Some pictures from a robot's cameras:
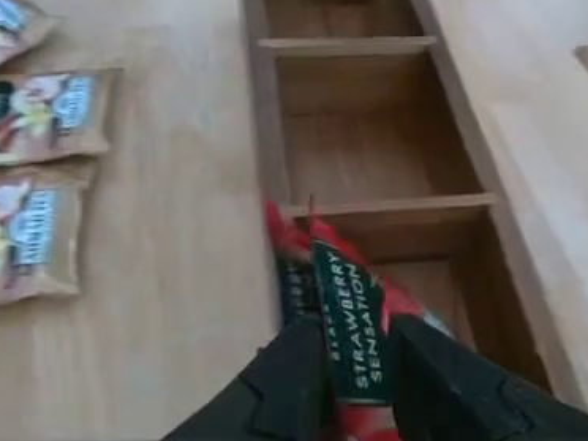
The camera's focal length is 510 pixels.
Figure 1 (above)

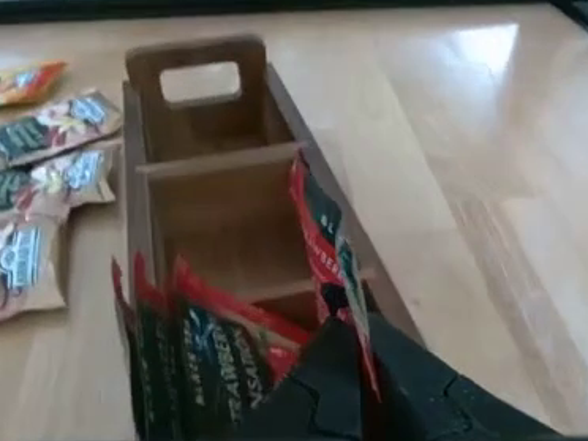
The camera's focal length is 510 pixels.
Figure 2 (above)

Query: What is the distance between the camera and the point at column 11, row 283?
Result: 0.214 meters
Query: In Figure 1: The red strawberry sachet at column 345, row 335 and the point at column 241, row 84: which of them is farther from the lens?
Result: the point at column 241, row 84
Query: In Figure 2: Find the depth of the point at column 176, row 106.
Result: 0.274 meters
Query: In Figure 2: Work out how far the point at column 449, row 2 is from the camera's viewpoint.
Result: 0.474 meters
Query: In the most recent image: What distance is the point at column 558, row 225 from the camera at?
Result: 0.246 meters
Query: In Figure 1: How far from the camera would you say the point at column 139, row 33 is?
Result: 0.267 meters
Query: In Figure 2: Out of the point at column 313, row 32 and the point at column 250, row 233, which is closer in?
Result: the point at column 250, row 233
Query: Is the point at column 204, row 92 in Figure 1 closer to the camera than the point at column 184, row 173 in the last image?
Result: no
